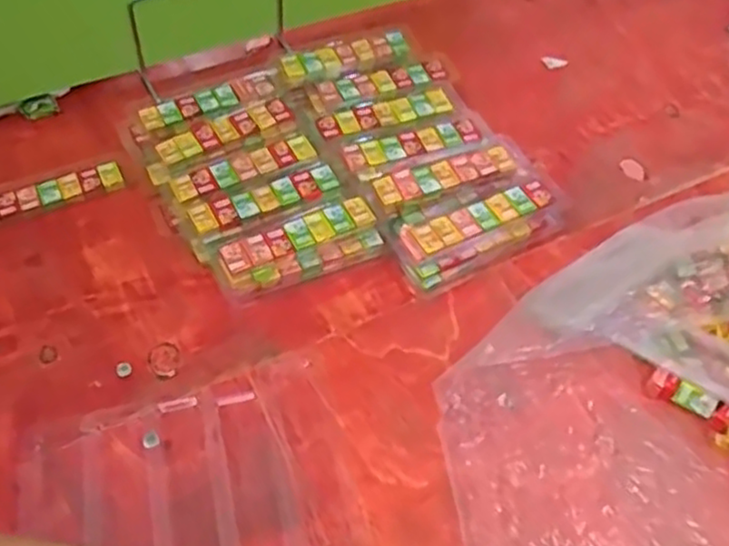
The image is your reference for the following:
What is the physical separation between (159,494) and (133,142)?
308 mm

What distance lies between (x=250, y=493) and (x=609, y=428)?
0.798ft

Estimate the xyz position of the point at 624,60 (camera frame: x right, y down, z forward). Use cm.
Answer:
(26.5, -22.0, 74.3)

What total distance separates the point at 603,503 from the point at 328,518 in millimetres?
173

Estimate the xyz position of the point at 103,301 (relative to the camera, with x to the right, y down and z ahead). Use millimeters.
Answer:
(-198, 22, 522)

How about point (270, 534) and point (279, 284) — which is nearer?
point (270, 534)

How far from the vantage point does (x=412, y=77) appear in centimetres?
64.2

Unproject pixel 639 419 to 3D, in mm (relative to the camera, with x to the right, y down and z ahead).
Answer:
(184, 99, 499)

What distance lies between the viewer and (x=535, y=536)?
445 millimetres

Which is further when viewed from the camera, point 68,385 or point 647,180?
point 647,180

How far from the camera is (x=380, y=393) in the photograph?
1.621ft

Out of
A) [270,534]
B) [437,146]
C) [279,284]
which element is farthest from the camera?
[437,146]

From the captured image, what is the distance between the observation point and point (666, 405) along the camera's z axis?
0.505m

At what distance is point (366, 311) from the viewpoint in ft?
1.746

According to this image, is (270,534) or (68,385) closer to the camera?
(270,534)

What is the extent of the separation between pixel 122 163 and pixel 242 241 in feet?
0.527

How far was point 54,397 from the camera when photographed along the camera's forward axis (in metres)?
0.469

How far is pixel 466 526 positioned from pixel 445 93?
37.0 cm

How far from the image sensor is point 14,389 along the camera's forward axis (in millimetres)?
469

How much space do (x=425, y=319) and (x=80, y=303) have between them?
26.0 centimetres

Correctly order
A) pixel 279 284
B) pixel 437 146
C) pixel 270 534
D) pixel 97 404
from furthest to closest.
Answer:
pixel 437 146 → pixel 279 284 → pixel 97 404 → pixel 270 534

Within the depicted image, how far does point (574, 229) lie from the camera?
23.30 inches

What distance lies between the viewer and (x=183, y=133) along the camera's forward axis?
586 millimetres
